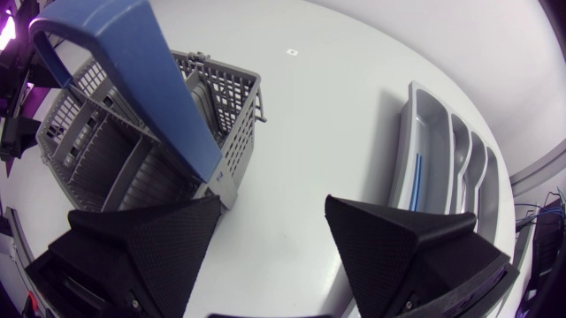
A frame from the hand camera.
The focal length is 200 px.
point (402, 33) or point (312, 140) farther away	point (402, 33)
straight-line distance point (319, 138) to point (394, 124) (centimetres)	14.0
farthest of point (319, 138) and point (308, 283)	point (319, 138)
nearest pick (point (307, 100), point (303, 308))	point (303, 308)
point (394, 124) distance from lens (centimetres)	28.3
